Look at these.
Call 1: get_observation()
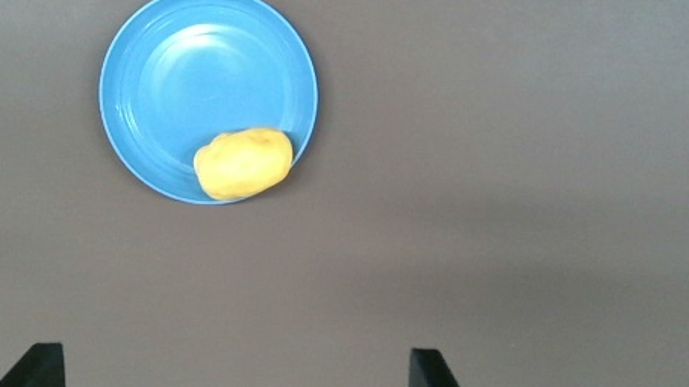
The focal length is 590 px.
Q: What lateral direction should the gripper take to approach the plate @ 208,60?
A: left
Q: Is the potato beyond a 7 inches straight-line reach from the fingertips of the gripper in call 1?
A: yep
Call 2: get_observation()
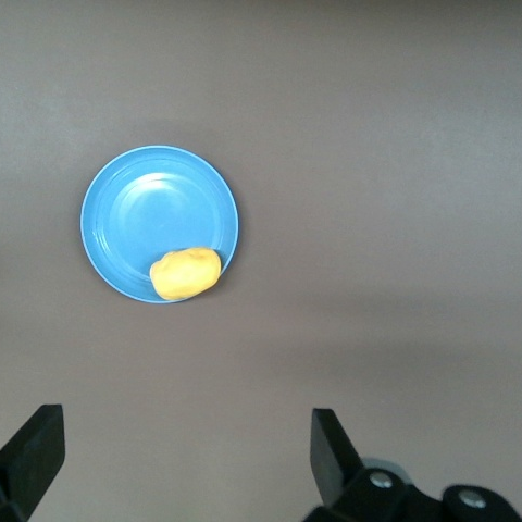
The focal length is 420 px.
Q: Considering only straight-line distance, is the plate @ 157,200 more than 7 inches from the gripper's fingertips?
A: yep
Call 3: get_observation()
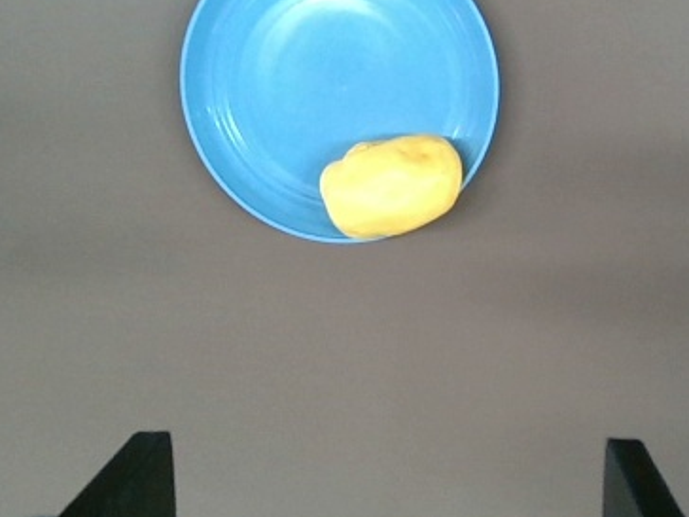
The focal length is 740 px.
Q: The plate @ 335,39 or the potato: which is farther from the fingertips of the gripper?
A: plate
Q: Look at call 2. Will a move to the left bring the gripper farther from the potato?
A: nope
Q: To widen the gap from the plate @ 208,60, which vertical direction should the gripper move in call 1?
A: down
